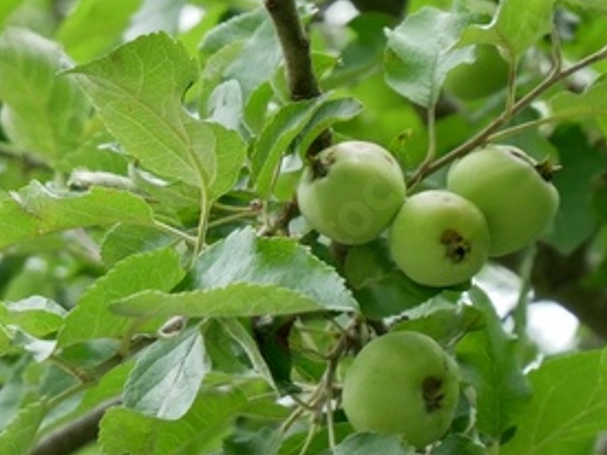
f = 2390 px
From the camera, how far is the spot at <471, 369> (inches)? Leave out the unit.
32.9

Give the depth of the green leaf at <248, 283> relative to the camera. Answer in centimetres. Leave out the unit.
68.2

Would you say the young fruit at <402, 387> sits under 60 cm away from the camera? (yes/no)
No.

